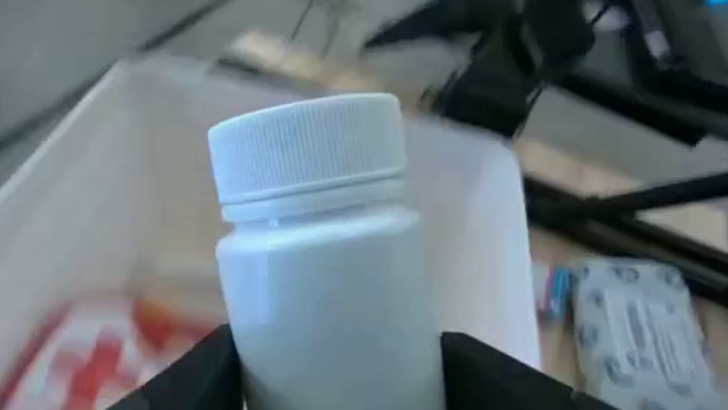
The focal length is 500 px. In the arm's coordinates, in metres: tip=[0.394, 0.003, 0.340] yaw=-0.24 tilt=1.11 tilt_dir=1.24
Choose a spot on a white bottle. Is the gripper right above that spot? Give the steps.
White bottle: pixel (323, 288)
Spot straight below the gripper: (342, 347)
Error right in the image ≈ -0.010 m
Error up in the image ≈ -0.008 m (as if seen from straight overhead; perspective puts the point's pixel above the landing spot)
Image right, in the arm's axes = (cos(yaw), sin(yaw)) = (cos(-0.24), sin(-0.24)) = (0.971, -0.238)
Image up, in the arm's axes = (-sin(yaw), cos(yaw)) = (0.238, 0.971)
Move = error right × image right + error up × image up = -0.010 × (0.971, -0.238) + (-0.008) × (0.238, 0.971) = (-0.012, -0.005) m
Goal = tip + move = (0.394, 0.003) + (-0.012, -0.005) = (0.382, -0.002) m
Distance to move = √((-0.012)² + (-0.005)²) = 0.013 m
Lined up (within 0.02 m)? 0.013 < 0.02, so yes
